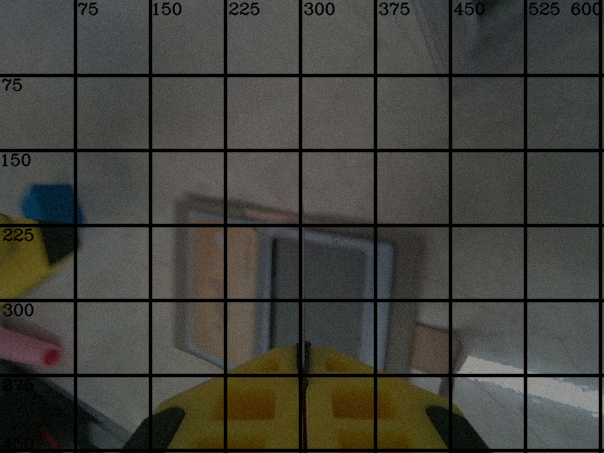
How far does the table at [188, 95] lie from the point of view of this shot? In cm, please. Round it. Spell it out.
Twenty-four centimetres
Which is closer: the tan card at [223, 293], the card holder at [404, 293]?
The card holder
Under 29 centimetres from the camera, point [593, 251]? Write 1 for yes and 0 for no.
1
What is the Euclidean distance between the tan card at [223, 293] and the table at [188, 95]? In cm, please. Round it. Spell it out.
Thirteen centimetres
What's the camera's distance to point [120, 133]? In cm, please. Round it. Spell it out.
Twenty-eight centimetres
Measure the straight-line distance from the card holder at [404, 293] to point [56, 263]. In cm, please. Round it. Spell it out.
Nineteen centimetres
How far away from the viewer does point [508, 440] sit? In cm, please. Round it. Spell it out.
Fifteen centimetres
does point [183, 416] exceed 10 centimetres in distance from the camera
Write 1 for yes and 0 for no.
0
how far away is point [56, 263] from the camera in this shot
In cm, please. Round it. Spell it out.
Twenty-one centimetres
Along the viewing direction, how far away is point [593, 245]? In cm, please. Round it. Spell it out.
Thirteen centimetres
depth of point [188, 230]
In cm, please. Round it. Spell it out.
Twenty-five centimetres
